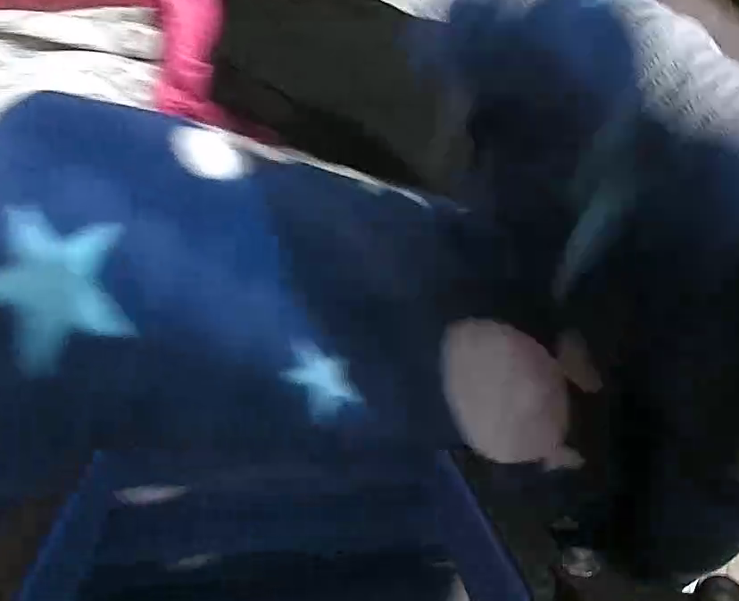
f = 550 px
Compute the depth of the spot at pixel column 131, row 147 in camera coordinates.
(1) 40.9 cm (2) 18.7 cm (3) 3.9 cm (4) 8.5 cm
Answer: (2) 18.7 cm
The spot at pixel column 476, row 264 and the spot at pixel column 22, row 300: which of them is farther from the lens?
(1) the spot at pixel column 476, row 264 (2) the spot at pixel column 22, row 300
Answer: (1) the spot at pixel column 476, row 264
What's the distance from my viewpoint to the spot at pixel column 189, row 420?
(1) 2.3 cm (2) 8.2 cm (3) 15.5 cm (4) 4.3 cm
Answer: (3) 15.5 cm
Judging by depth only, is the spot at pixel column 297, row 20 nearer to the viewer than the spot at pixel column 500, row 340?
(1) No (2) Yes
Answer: (1) No
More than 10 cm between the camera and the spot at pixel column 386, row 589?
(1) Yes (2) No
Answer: (1) Yes
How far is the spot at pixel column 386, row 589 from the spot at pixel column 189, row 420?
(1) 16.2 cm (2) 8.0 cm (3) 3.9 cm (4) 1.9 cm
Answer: (2) 8.0 cm
